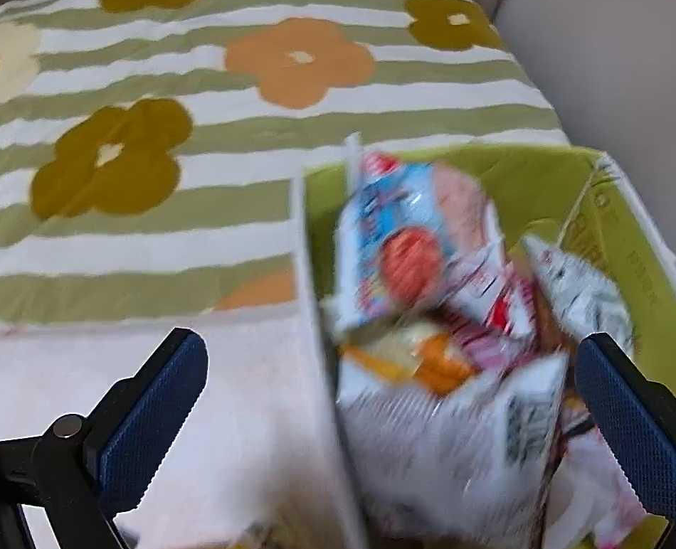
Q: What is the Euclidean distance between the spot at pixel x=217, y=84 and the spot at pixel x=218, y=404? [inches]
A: ~24.1 in
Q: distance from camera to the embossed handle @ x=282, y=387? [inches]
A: I don't see the embossed handle anywhere in the frame.
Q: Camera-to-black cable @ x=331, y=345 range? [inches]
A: I can't spot any black cable.
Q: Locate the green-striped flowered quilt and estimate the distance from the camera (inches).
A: x=108, y=131, 25.2 in
